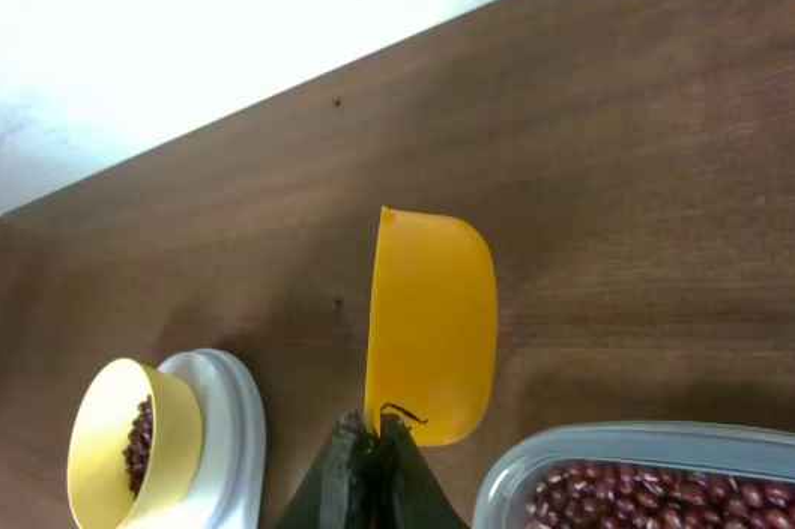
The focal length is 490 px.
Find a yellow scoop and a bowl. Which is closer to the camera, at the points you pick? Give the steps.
Yellow scoop: at (432, 347), depth ~ 10.7 cm
Bowl: at (104, 507), depth ~ 35.7 cm
Comparison: 10.7 < 35.7
Closer: yellow scoop
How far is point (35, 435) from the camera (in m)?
0.61
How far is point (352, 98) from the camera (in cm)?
42.3
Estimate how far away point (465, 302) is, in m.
0.11
